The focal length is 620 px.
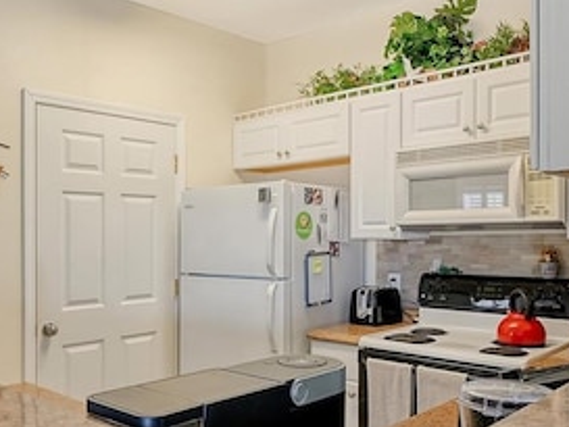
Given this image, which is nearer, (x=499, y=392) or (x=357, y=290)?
(x=499, y=392)

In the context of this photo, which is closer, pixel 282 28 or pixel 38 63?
pixel 38 63

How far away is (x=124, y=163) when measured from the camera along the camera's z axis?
3.16 m

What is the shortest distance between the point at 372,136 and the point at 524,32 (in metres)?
0.80

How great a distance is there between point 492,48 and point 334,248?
120 cm

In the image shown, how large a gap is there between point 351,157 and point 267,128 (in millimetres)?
609

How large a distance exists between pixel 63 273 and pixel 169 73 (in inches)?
49.5

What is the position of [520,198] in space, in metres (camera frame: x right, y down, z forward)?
(0.95, -0.06, 2.65)

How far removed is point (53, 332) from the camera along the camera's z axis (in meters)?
2.79

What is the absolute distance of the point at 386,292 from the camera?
130 inches

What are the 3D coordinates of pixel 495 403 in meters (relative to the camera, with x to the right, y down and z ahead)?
(0.32, 0.29, 0.98)

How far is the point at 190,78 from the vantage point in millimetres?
3532

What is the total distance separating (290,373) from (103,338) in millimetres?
2308

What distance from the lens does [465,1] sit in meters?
3.10

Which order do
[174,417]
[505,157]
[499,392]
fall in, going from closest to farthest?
1. [174,417]
2. [499,392]
3. [505,157]

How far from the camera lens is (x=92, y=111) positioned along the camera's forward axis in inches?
119

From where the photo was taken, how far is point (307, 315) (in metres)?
3.05

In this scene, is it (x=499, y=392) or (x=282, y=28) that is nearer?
(x=499, y=392)

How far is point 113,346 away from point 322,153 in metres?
1.47

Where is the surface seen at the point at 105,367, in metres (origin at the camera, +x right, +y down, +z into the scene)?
(-0.89, 0.76, 2.99)

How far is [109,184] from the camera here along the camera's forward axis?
10.1 feet

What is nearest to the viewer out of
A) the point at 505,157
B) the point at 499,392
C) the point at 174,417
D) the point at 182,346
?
the point at 174,417

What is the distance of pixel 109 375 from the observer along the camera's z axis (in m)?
3.01
